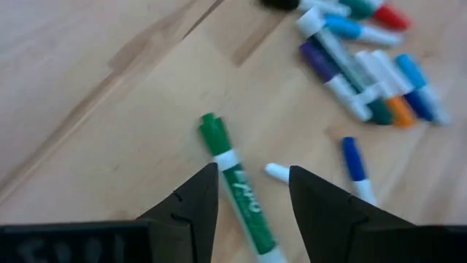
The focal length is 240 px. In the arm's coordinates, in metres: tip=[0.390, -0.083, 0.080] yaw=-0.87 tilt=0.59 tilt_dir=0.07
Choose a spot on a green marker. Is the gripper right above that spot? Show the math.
Green marker: at (246, 207)
Where the gripper would land: (224, 171)
Gap right in the image: about 0.016 m
Gap up in the image: about -0.024 m
Image right, in the arm's axes = (cos(yaw), sin(yaw)) = (cos(-0.87), sin(-0.87)) = (0.645, -0.764)
Image up, in the arm's axes = (-sin(yaw), cos(yaw)) = (0.764, 0.645)
Move = gap right * image right + gap up * image up = 0.016 * (0.645, -0.764) + (-0.024) * (0.764, 0.645) = (-0.008, -0.028) m
Target = tip + move = (0.390, -0.083) + (-0.008, -0.028) = (0.382, -0.111) m
Distance to move = sqrt((-0.008)^2 + (-0.028)^2) = 0.029 m
Lined up (within 0.02 m)? 0.029 >= 0.02, so no
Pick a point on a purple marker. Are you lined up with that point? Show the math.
Purple marker: at (326, 69)
Where the gripper would land: (224, 171)
Gap right in the image: about 0.086 m
Gap up in the image: about 0.080 m
Image right, in the arm's axes = (cos(yaw), sin(yaw)) = (cos(-0.87), sin(-0.87)) = (0.645, -0.764)
Image up, in the arm's axes = (-sin(yaw), cos(yaw)) = (0.764, 0.645)
Move = gap right * image right + gap up * image up = 0.086 * (0.645, -0.764) + 0.080 * (0.764, 0.645) = (0.117, -0.014) m
Target = tip + move = (0.390, -0.083) + (0.117, -0.014) = (0.507, -0.097) m
Distance to move = sqrt(0.117^2 + (-0.014)^2) = 0.118 m
Lined up (within 0.02 m)? 0.118 >= 0.02, so no
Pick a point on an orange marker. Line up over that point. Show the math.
Orange marker: at (404, 117)
Where the gripper would land: (224, 171)
Gap right in the image: about 0.173 m
Gap up in the image: about 0.045 m
Image right, in the arm's axes = (cos(yaw), sin(yaw)) = (cos(-0.87), sin(-0.87)) = (0.645, -0.764)
Image up, in the arm's axes = (-sin(yaw), cos(yaw)) = (0.764, 0.645)
Move = gap right * image right + gap up * image up = 0.173 * (0.645, -0.764) + 0.045 * (0.764, 0.645) = (0.146, -0.103) m
Target = tip + move = (0.390, -0.083) + (0.146, -0.103) = (0.536, -0.186) m
Distance to move = sqrt(0.146^2 + (-0.103)^2) = 0.179 m
Lined up to begin with (within 0.02 m)? 0.179 >= 0.02, so no
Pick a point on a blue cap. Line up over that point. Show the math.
Blue cap: at (409, 66)
Where the gripper would land: (224, 171)
Gap right in the image: about 0.180 m
Gap up in the image: about 0.094 m
Image right, in the arm's axes = (cos(yaw), sin(yaw)) = (cos(-0.87), sin(-0.87)) = (0.645, -0.764)
Image up, in the arm's axes = (-sin(yaw), cos(yaw)) = (0.764, 0.645)
Move = gap right * image right + gap up * image up = 0.180 * (0.645, -0.764) + 0.094 * (0.764, 0.645) = (0.188, -0.077) m
Target = tip + move = (0.390, -0.083) + (0.188, -0.077) = (0.578, -0.160) m
Distance to move = sqrt(0.188^2 + (-0.077)^2) = 0.203 m
Lined up to begin with (within 0.02 m)? 0.203 >= 0.02, so no
